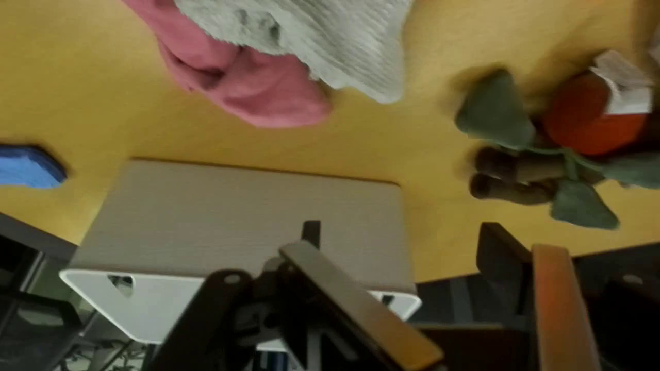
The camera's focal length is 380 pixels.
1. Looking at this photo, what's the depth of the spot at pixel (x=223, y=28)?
About 0.25 meters
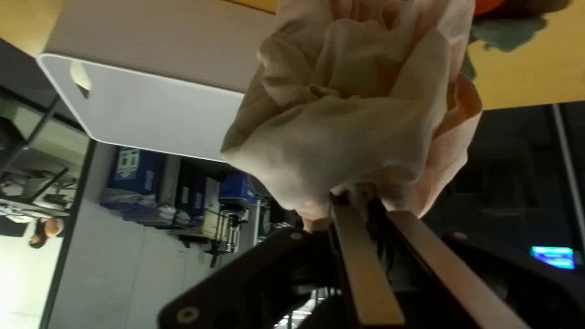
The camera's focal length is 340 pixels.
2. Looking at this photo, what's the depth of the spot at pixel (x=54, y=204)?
About 3.15 meters
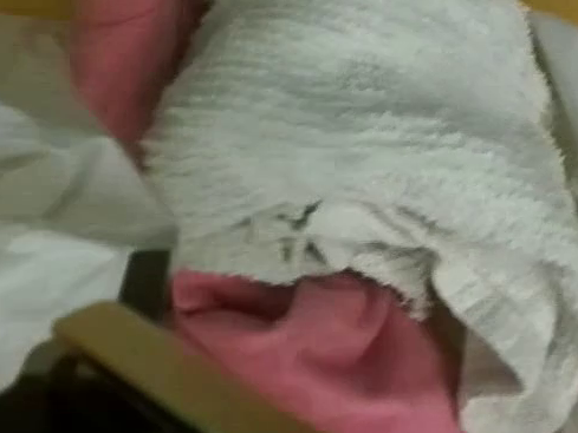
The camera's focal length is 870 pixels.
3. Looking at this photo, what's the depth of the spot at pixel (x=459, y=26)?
About 0.26 meters
